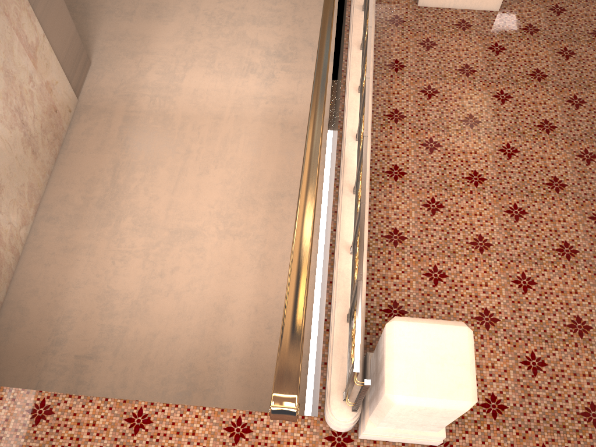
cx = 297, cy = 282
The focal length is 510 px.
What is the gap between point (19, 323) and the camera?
634cm

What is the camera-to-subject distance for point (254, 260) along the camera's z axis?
6743 millimetres

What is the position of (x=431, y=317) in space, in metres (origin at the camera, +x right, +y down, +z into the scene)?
(0.83, 0.22, 3.19)

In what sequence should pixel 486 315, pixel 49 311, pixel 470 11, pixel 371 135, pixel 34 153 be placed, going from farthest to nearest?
pixel 34 153 > pixel 49 311 > pixel 470 11 > pixel 371 135 > pixel 486 315

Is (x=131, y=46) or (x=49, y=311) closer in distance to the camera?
(x=49, y=311)

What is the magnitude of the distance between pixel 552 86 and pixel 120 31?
289 inches

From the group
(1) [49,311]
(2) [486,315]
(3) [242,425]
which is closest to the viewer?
(3) [242,425]

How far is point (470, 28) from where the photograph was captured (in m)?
4.35

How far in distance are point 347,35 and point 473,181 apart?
1724 mm

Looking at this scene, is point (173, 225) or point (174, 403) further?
point (173, 225)

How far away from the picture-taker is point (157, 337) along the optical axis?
6265 millimetres

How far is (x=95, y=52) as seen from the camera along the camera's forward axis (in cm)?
844

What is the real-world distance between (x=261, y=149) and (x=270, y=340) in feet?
9.73

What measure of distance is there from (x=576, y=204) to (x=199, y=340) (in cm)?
431

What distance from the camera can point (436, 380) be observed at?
2185 millimetres

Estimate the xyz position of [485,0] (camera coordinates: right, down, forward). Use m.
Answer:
(1.60, -2.40, 4.37)

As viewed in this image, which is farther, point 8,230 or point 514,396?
point 8,230

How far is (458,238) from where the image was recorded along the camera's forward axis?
3438mm

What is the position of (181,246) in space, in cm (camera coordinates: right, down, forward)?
(-155, -48, 683)

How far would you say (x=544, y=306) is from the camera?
322 cm

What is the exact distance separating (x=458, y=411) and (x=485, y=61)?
10.5 feet

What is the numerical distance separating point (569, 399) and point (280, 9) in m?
8.28

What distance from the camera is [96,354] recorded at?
6170mm
